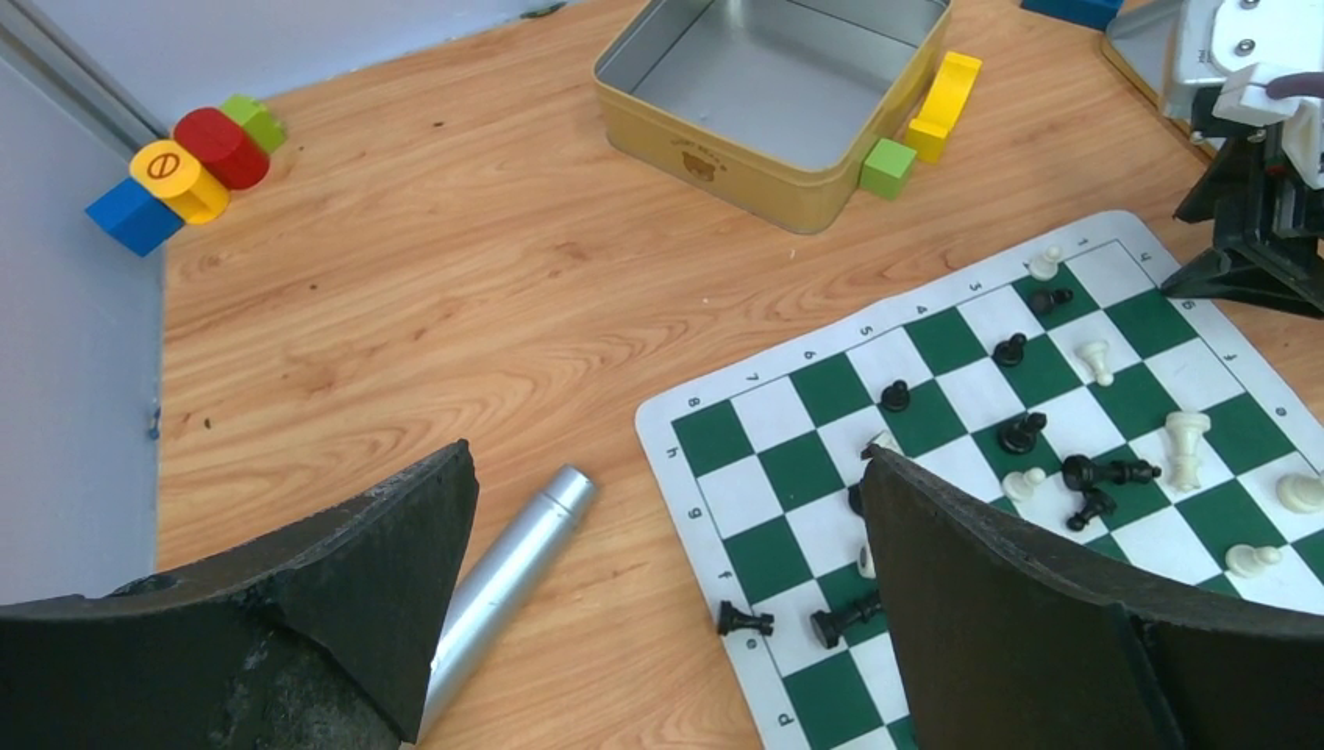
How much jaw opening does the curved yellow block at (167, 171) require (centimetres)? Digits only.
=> 4
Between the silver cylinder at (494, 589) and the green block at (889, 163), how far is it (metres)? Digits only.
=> 0.34
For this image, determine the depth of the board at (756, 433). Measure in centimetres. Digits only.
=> 39
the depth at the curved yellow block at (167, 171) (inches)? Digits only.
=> 19
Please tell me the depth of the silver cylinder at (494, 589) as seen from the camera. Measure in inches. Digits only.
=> 13
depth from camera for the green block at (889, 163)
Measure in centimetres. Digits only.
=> 42
